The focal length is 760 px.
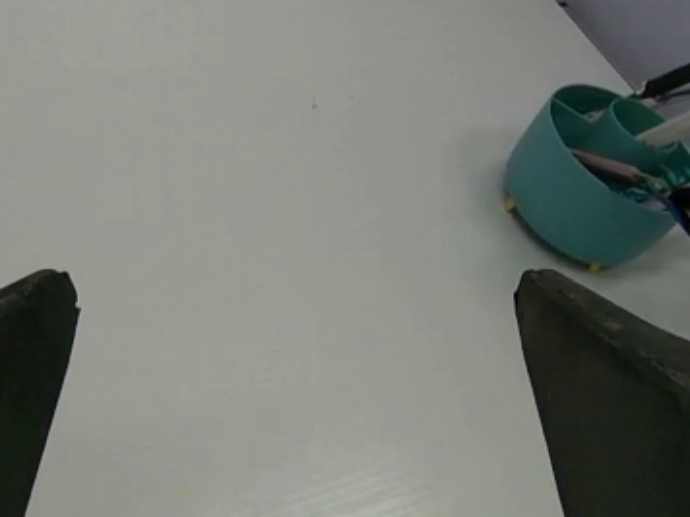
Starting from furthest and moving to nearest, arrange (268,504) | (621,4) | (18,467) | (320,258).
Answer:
(621,4)
(320,258)
(268,504)
(18,467)

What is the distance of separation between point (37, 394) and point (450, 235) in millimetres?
516

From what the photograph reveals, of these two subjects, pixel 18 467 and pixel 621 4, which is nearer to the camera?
pixel 18 467

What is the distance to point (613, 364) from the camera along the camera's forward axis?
103 millimetres

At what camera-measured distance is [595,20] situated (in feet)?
3.322

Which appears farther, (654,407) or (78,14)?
(78,14)

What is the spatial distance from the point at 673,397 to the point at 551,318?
0.155 ft

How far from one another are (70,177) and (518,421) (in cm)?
35.3

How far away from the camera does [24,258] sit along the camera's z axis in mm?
467

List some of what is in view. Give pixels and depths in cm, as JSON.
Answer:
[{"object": "cup", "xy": [570, 212], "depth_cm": 61.9}]

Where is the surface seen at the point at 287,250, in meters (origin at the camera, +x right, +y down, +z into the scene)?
(-0.042, -0.006, 0.551)

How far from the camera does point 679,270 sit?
0.723 meters

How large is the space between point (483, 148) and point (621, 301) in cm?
18.6

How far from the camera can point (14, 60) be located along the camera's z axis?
562 mm

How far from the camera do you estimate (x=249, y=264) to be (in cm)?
53.0

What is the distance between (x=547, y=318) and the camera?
0.135 meters

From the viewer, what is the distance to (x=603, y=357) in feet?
0.353

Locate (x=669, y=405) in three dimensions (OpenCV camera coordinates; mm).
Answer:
(36, 16, 87)
